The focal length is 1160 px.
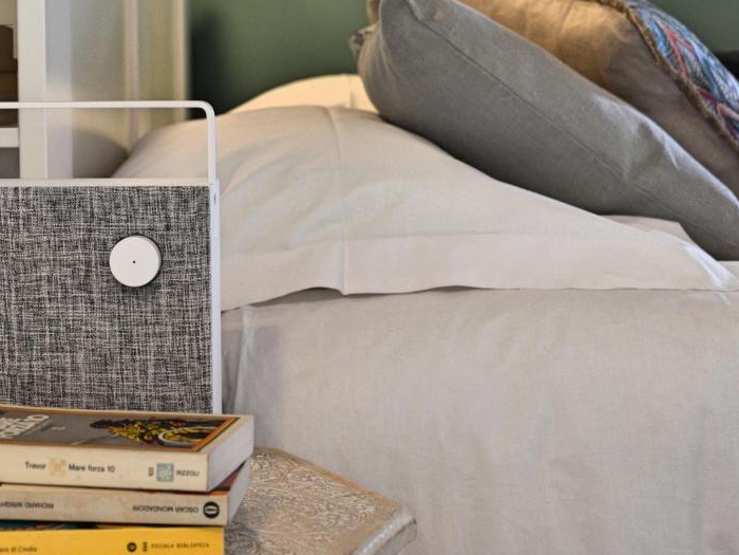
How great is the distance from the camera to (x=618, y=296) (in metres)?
1.11

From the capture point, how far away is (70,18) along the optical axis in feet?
4.14

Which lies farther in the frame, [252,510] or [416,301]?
[416,301]

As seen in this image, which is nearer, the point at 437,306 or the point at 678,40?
the point at 437,306

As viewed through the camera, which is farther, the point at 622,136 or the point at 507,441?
the point at 622,136

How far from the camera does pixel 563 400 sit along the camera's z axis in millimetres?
1020

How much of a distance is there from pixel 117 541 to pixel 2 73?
662 millimetres

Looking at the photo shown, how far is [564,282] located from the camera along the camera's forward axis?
1127 millimetres

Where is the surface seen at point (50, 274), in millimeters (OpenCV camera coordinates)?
(-251, -2, 904)

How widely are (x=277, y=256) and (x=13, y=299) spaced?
0.94ft

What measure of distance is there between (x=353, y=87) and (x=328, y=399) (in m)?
1.19

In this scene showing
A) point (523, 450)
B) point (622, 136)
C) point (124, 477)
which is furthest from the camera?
point (622, 136)

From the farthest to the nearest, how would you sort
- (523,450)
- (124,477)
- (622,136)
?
1. (622,136)
2. (523,450)
3. (124,477)

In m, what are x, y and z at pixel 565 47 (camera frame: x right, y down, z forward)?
(0.25, -0.29, 1.48)

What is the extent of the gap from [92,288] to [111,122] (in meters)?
0.65

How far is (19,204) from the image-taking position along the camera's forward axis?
0.90 m

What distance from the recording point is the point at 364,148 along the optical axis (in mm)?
1214

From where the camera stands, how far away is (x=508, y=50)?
1278 mm

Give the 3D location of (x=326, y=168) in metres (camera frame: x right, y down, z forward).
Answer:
(-0.04, -0.11, 1.17)

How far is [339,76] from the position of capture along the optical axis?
222cm

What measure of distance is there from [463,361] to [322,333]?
13 cm

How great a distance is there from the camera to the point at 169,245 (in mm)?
894

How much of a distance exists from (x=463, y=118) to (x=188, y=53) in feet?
3.77
